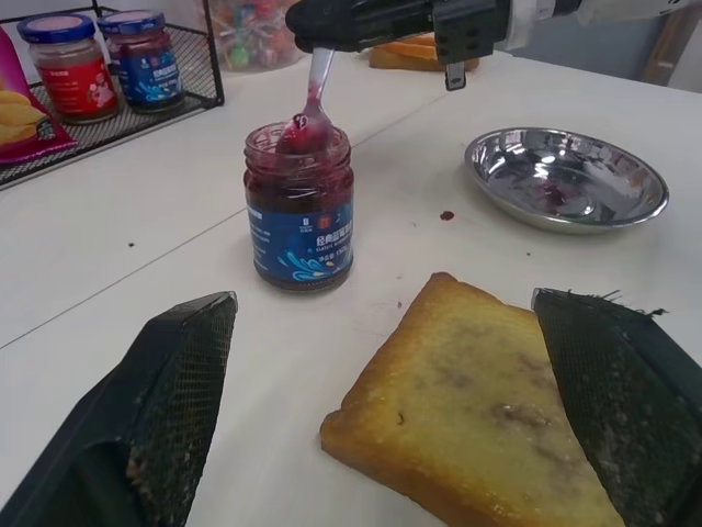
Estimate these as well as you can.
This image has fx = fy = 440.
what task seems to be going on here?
A robot seems to be scooping jam from a jar with a spoon, likely to spread on the toast.

What is the depth value of the red drop at [448, 215] (cm)? Use a full sentence.
The red drop at [448, 215] lies at roughly 30.8 centimeters from the camera.

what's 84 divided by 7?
12

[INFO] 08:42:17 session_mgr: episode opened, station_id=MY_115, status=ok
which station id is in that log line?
The station id is MY_115.

Measure how far the point at [428, 240] and the red drop at [448, 215] are from each other. (Unit: cm) Use a full sentence.
Measured in 3D, the distance from the point at [428, 240] to the red drop at [448, 215] is 3.5 centimeters.

The point at [170, 80] is how far from the camera (cm)? Use a full sentence.
From the lens, the point at [170, 80] is about 41.4 centimeters away.

What is the true 3D distance from the point at [284, 293] to the point at [487, 421] (cm)? Use a full sentence.
The distance of the point at [284, 293] from the point at [487, 421] is about 12.6 centimeters.

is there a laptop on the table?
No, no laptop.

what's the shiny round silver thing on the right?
It's a shallow metal dish.

